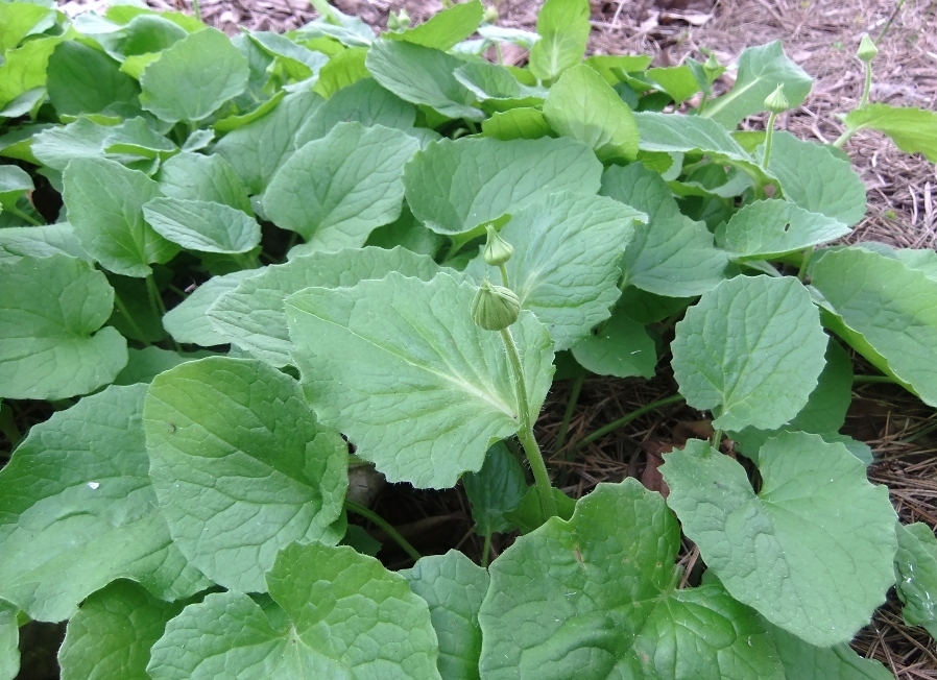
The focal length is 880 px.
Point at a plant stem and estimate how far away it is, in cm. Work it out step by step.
Pixel: (528, 429)
Opposite edges: (505, 329), (549, 516)
Apparent size = √((549 - 505)² + (516 - 329)²) = 192 px
Physical size ≈ 8.0 cm
Depth = focal length · physical size / apparent size = 880 · 8.0 / 192 = 36.7 cm
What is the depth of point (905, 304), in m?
0.428
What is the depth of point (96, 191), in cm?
45.1
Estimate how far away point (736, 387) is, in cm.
38.6
